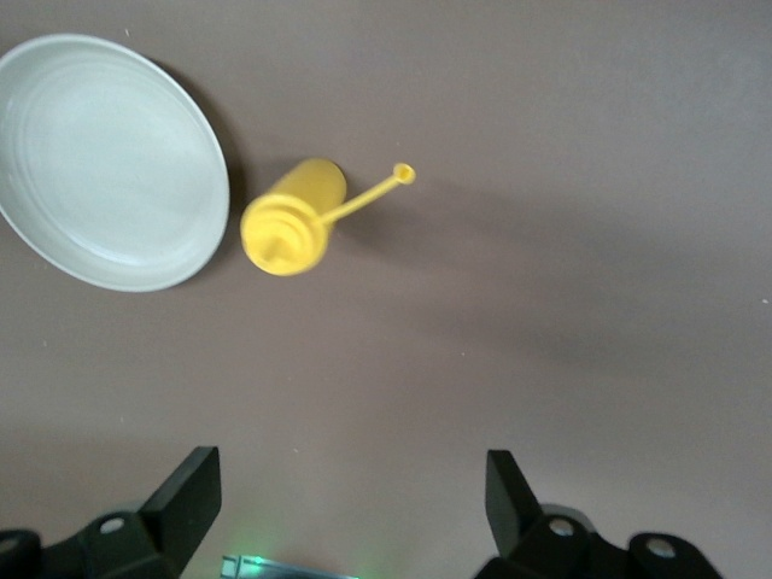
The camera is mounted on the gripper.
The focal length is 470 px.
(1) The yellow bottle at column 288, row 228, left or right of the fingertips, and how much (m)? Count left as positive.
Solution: 0.042
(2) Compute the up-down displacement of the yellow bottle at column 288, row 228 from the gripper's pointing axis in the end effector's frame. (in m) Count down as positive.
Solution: -0.083
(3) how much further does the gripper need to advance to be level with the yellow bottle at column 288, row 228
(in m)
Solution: 0.098
